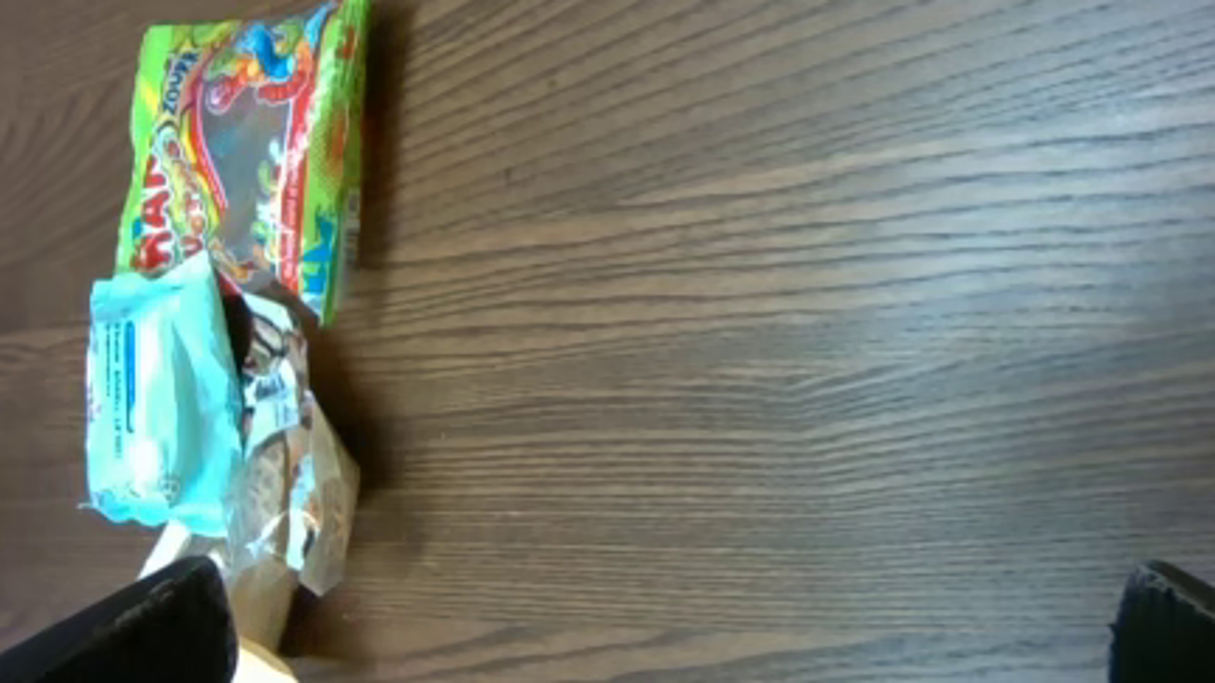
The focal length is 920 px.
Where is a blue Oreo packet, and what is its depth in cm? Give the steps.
Location: (164, 400)
Edges: (163, 274), (163, 521)
Span in pixels = 521 − 274 = 247 px
Actual span ≈ 11.3 cm
Depth = focal length × actual span ÷ span in pixels = 920 × 11.3 ÷ 247 = 42.1 cm
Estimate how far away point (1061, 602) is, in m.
0.284
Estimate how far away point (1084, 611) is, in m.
0.281
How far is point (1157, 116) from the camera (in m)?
0.270
